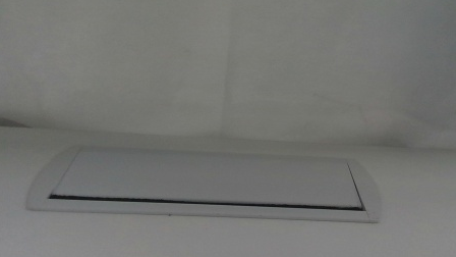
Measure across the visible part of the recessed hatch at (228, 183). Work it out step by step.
True size ≈ 34.0 cm
Endpoints: (37, 177), (373, 189)
Size in the image = √((373 − 37)² + (189 − 177)²) = 336 px
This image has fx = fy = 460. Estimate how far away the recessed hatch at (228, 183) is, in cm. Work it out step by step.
Distance = focal length × true size / size in the image = 460 × 34.0 / 336 = 46.5 cm
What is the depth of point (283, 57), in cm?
51.9
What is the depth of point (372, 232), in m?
0.424
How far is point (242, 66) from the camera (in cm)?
52.2
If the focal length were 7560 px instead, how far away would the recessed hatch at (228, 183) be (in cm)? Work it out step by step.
Distance = focal length × true size / size in the image = 7560 × 34.0 / 336 = 765.0 cm
